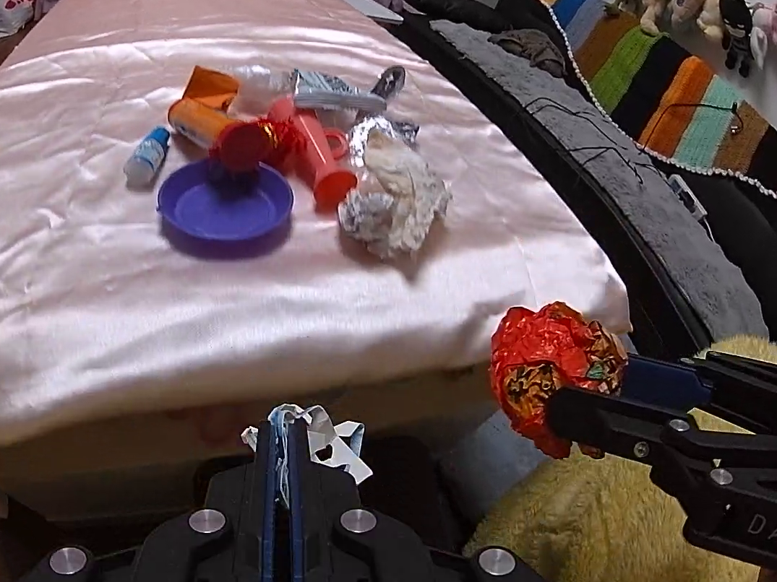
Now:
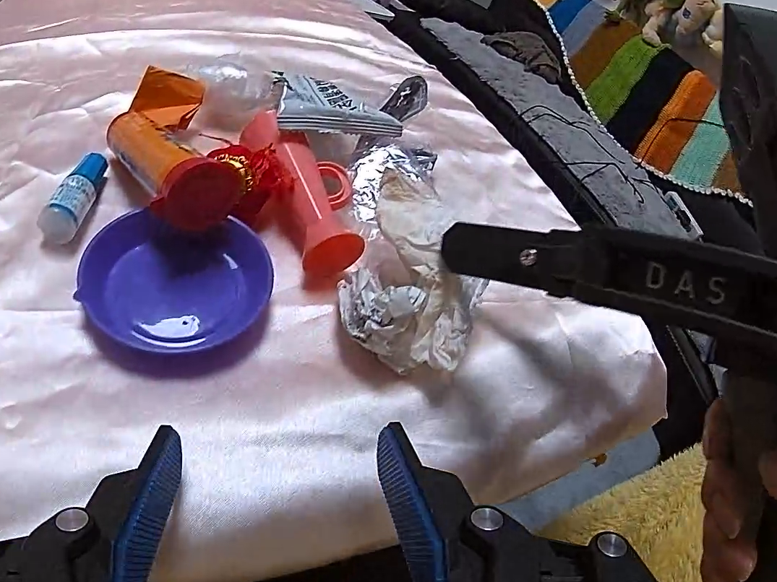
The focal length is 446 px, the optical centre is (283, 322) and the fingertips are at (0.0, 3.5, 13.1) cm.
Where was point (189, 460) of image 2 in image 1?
[237, 305]
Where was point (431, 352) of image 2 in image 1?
[402, 239]
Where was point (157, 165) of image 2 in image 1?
[211, 129]
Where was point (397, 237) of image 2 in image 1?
[376, 167]
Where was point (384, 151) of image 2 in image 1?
[372, 120]
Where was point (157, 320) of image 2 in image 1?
[214, 227]
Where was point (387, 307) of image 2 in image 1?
[368, 206]
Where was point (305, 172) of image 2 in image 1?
[314, 135]
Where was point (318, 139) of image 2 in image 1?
[324, 113]
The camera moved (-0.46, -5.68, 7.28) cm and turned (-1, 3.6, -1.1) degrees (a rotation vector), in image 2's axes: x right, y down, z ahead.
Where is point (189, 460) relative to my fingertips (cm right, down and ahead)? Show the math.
Same point in image 1: (237, 305)
Lens distortion: small
Without the rotation = (237, 305) rotated by (1, -3.6, 1.1) degrees = (209, 296)
Disparity in y = 296 - 460 = -164 px
Pixels from centre = 296 - 322 = -26 px
Depth = (focal length · move down - pixels from centre · move ahead) / disparity = (446 · (-5.68) - (-26) · 7.28) / (-164) = (-2533.28 - (-189.28)) / (-164) = -2344 / (-164) = 14.3 cm
Right of the camera ≈ -3.2 cm
Down from the camera ≈ 4.7 cm
Offset = (right, down, depth) - fingertips = (-3.2, 4.7, 14.3) - (0.0, 3.5, 13.1) = (-3.2, 1.2, 1.2) cm
Would the fingertips close on that exact spot? maybe
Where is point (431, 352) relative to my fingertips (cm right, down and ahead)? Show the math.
Same point in image 1: (402, 239)
Lens distortion: small
Without the rotation = (402, 239) rotated by (1, -3.6, 1.1) degrees = (374, 234)
Disparity in y = 234 - 352 = -118 px
Pixels from centre = 234 - 322 = -88 px
Depth = (focal length · move down - pixels from centre · move ahead) / disparity = (446 · (-5.68) - (-88) · 7.28) / (-118) = (-2533.28 - (-640.64)) / (-118) = -1892.64 / (-118) = 16.0 cm
Right of the camera ≈ 5.5 cm
Down from the camera ≈ 1.1 cm
Offset = (right, down, depth) - fingertips = (5.5, 1.1, 16.0) - (0.0, 3.5, 13.1) = (5.5, -2.4, 2.9) cm
Would the fingertips close on that exact spot? no
